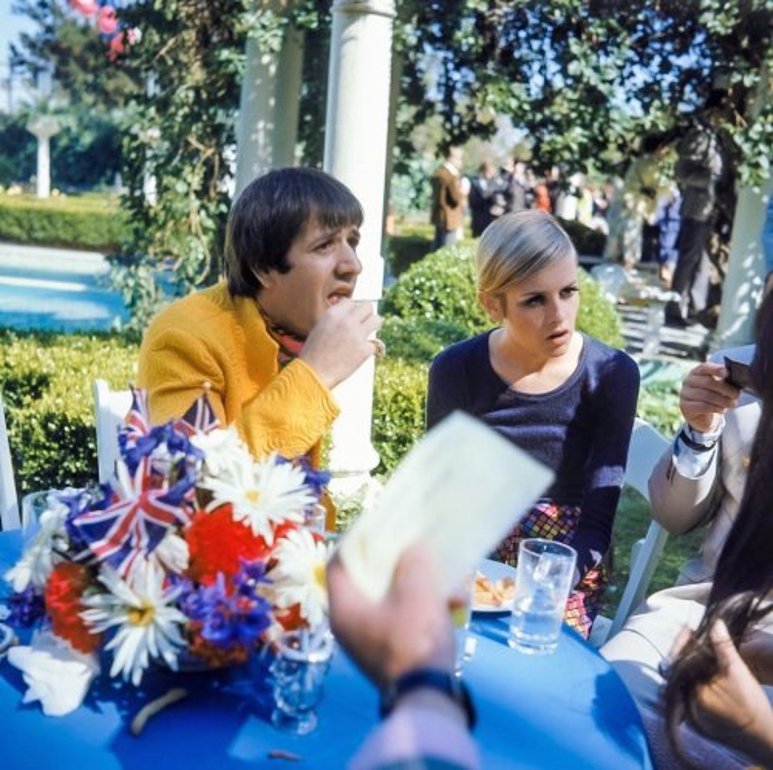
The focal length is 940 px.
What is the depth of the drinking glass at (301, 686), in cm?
135.3
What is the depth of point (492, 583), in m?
1.910
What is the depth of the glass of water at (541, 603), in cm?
177.6
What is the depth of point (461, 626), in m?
1.629
